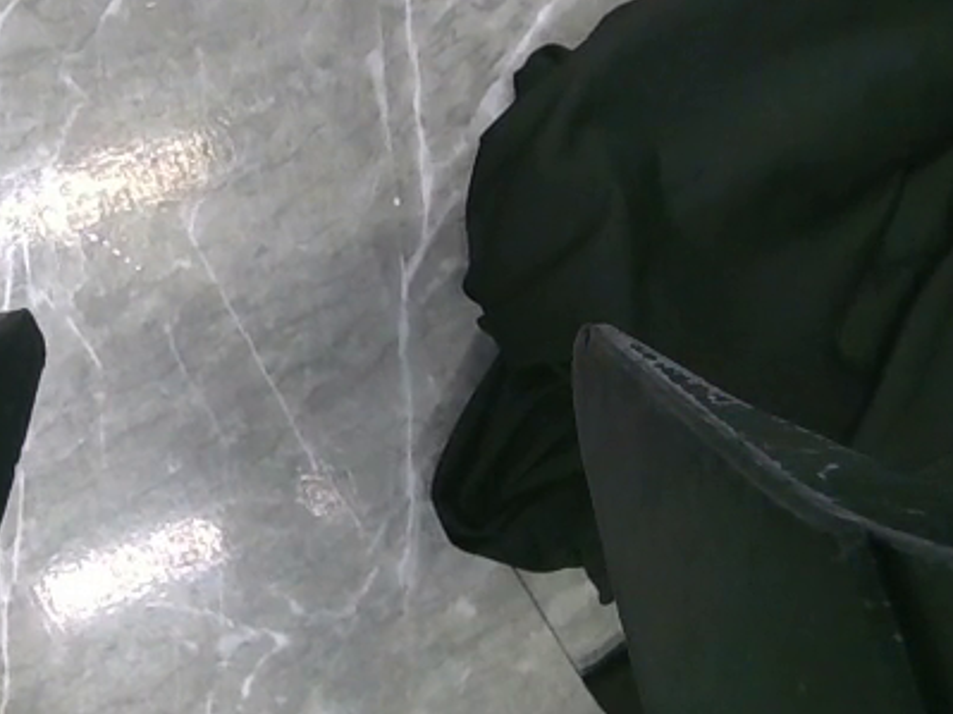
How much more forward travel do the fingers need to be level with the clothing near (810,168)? The clothing near (810,168): 0.133 metres.
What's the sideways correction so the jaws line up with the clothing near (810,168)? 0.162 metres right, roughly.
